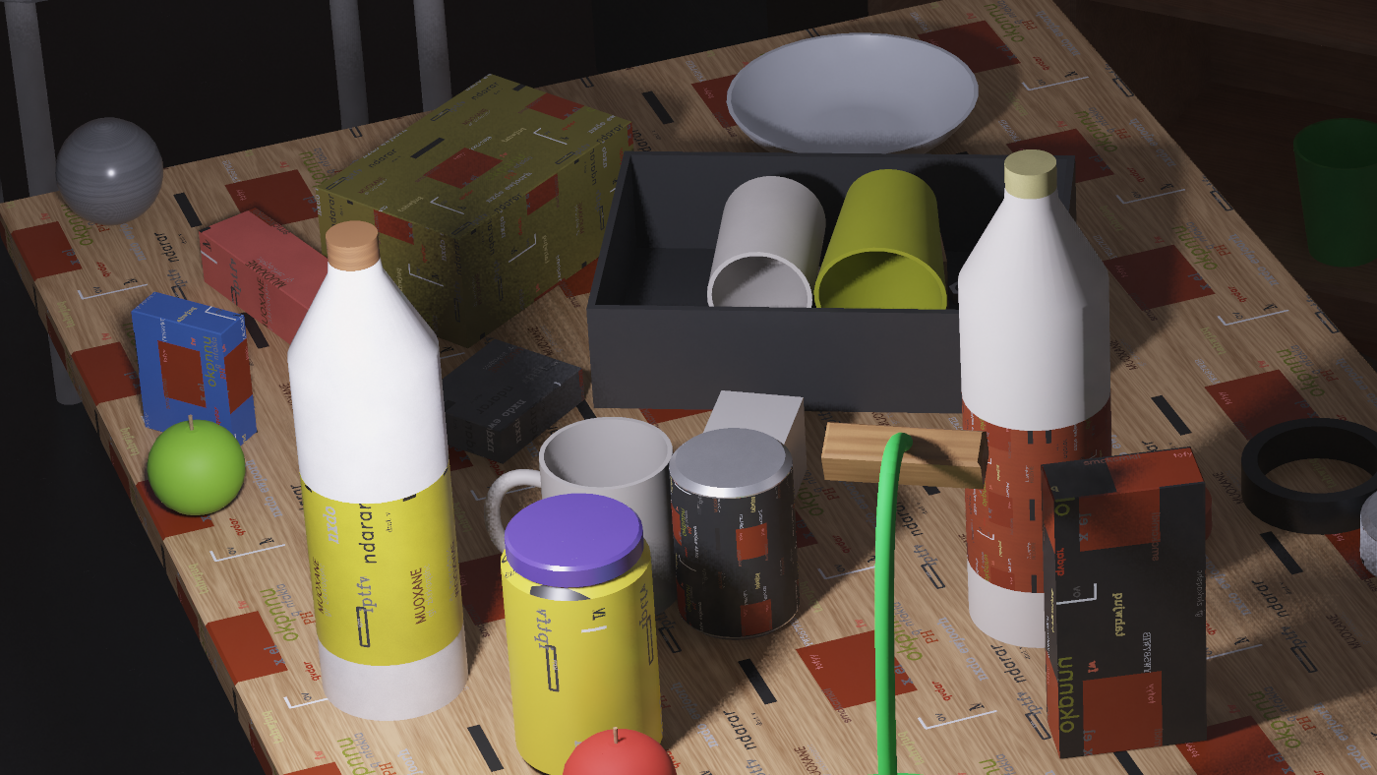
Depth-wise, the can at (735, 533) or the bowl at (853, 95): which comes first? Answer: The can.
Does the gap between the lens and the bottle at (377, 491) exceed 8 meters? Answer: No.
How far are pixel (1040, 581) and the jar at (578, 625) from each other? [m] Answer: Around 0.30 meters.
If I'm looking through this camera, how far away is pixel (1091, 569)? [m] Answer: Around 3.28 meters.
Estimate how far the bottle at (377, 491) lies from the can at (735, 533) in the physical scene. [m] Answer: Around 0.23 meters.
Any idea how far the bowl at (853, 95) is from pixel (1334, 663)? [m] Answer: Around 0.75 meters.
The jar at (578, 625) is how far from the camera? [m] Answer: Around 3.29 meters.
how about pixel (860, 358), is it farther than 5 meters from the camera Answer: No.
